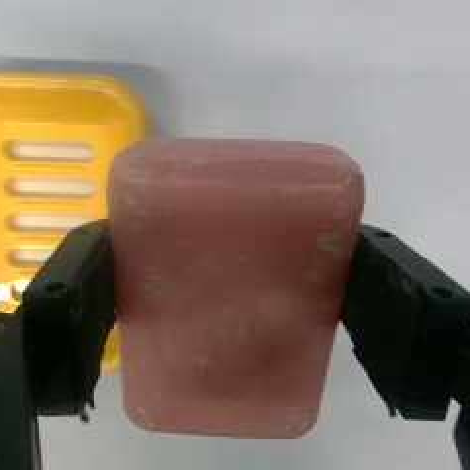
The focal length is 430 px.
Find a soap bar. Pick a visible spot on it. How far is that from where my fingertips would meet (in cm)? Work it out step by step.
Where the fingertips would meet: pixel (217, 259), depth ≈ 11.2 cm
Soap bar: pixel (237, 210), depth ≈ 7.5 cm
Forward = object depth - fingertip depth = 7.5 - 11.2 = -3.7 cm
Right of the fingertips ≈ 0.1 cm
Down from the fingertips ≈ -1.1 cm
Total distance = sqrt(forward^2 + right^2 + down^2) = sqrt((-3.7)^2 + 0.1^2 + (-1.1)^2) = 3.9 cm
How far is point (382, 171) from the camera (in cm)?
21.9
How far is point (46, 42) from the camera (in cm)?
20.1
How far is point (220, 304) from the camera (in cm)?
8.2
